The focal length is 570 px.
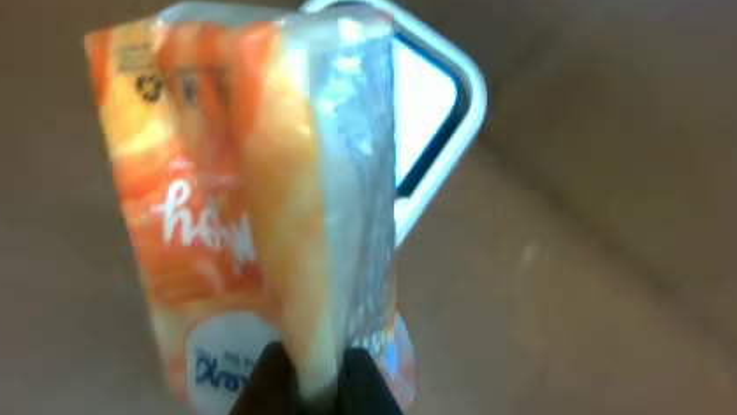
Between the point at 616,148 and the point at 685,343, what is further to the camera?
the point at 685,343

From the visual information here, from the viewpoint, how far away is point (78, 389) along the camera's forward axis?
0.789 feet

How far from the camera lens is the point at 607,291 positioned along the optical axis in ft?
1.067

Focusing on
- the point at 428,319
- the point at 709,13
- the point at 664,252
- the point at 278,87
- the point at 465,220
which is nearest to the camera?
the point at 278,87

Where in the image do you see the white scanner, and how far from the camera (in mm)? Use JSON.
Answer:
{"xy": [430, 99], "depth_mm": 239}

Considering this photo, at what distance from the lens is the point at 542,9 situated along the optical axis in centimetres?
26.8

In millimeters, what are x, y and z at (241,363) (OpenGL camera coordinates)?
(-22, -27, -99)

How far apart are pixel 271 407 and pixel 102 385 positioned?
20.5 centimetres

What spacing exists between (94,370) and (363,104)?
21.8 cm

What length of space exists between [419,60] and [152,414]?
189 millimetres

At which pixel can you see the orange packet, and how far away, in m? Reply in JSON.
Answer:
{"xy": [224, 248], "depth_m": 0.093}

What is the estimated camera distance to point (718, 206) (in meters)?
0.297

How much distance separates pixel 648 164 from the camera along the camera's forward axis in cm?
30.1

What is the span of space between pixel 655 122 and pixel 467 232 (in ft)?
0.350

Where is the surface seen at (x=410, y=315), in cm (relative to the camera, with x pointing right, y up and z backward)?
(2.0, -5.3, -29.1)

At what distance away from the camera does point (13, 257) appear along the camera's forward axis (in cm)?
24.9

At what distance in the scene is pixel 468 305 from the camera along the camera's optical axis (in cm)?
30.1

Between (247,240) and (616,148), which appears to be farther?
(616,148)

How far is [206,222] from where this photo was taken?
0.303ft
